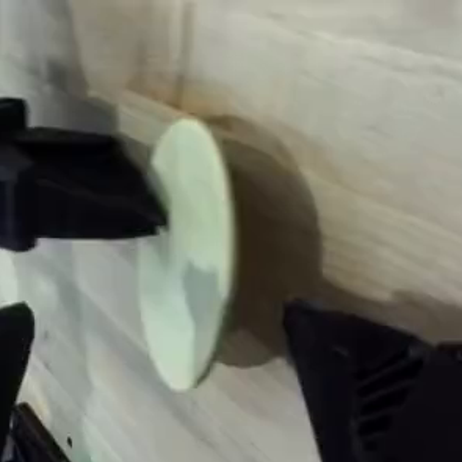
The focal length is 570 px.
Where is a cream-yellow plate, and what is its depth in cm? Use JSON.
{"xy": [187, 259], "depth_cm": 24.4}
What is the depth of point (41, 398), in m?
0.469
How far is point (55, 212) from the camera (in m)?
0.253
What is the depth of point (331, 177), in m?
0.206
